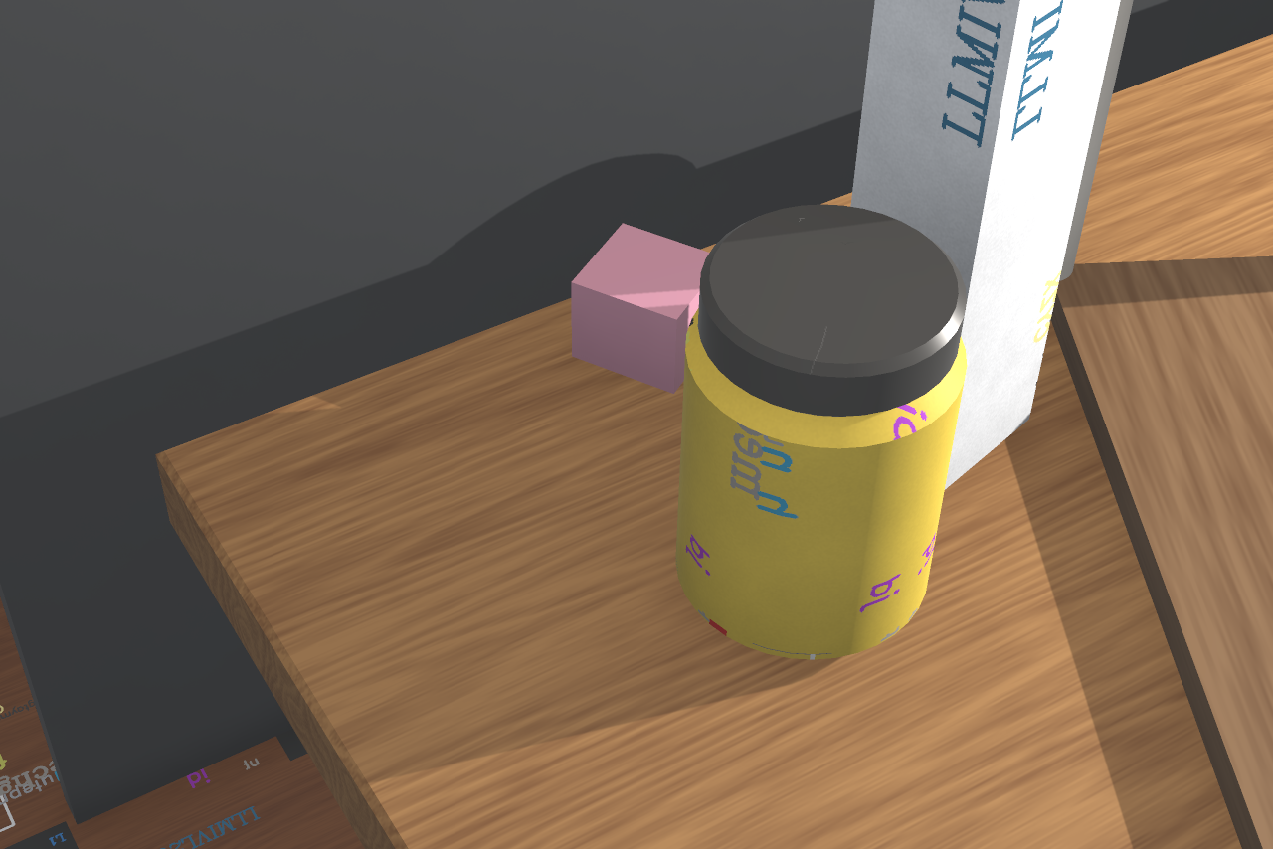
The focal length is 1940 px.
Of the jar near (818, 428) and the block near (637, 306), the more remote from the camera is the block.
In this photo, of pixel (1076, 147) and pixel (231, 268), the one closer to the camera is pixel (1076, 147).
The vector from the jar near (818, 428) to the block near (637, 306) has a length of 11.8 centimetres.
